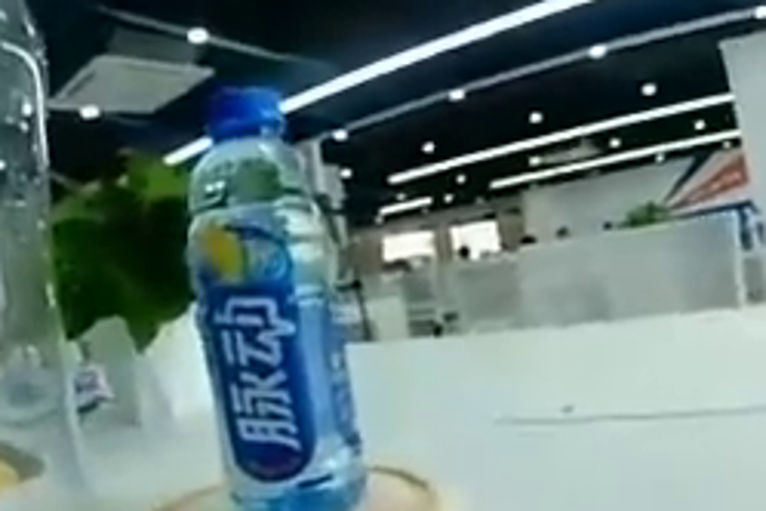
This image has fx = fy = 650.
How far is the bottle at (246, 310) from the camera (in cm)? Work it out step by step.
Actual size ≈ 6.4 cm
Opposite edges: (197, 318), (334, 298)
Size in the image = √((334 − 197)² + (318 − 298)²) = 138 px
Depth = focal length × actual size ÷ size in the image = 650 × 6.4 ÷ 138 = 30.1 cm
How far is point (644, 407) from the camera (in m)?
0.470
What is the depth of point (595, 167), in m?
5.127
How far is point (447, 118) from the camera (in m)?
5.328
